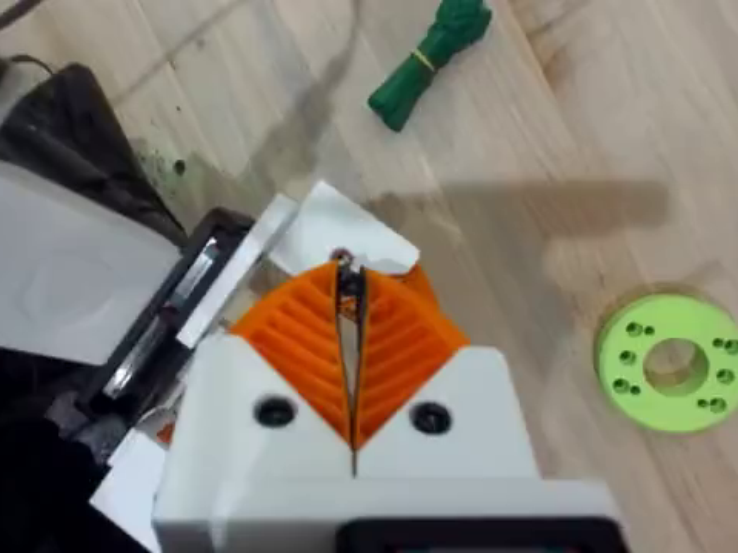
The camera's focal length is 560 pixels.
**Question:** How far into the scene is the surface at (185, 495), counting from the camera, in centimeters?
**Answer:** 9.9cm.

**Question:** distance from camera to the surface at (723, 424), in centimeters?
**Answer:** Looks like 37.7cm.

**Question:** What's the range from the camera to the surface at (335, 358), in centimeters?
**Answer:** It's 13.8cm away.

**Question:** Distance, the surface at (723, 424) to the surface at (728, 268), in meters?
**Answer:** That's roughly 0.103m.

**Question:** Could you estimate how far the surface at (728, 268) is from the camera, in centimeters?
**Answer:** About 36.4cm.

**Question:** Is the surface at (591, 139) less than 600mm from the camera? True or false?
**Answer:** True.

